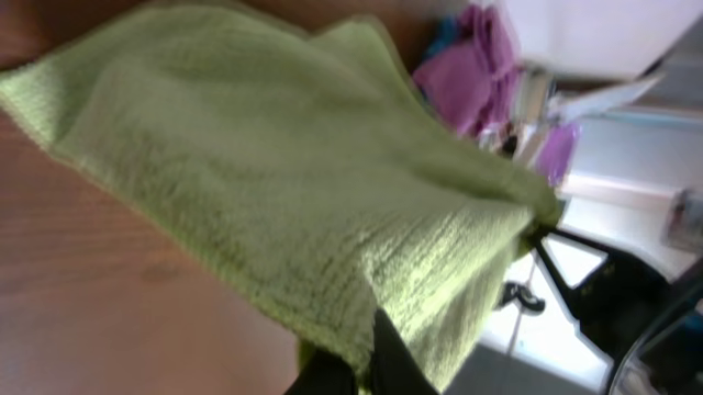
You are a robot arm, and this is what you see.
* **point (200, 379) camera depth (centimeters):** 27.7
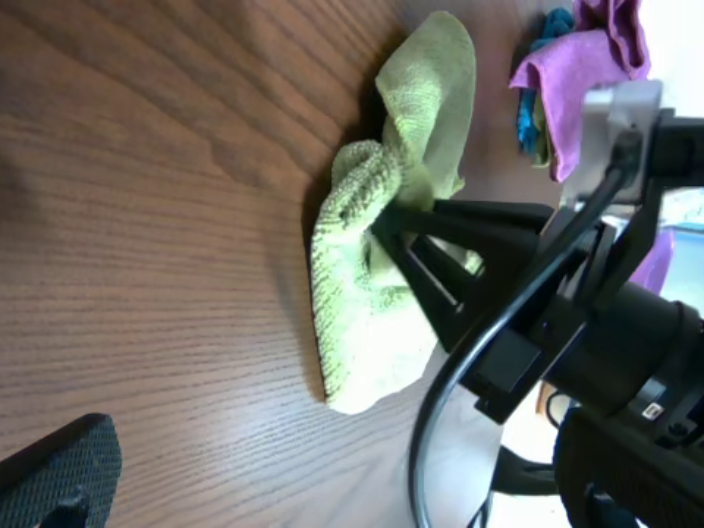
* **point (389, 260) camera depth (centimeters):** 25.2
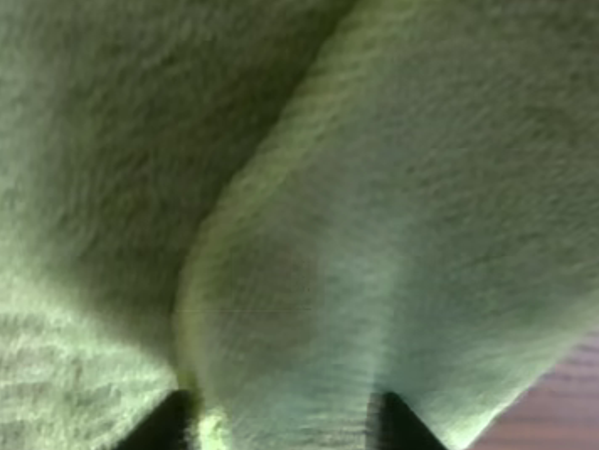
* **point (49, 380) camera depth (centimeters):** 9.4
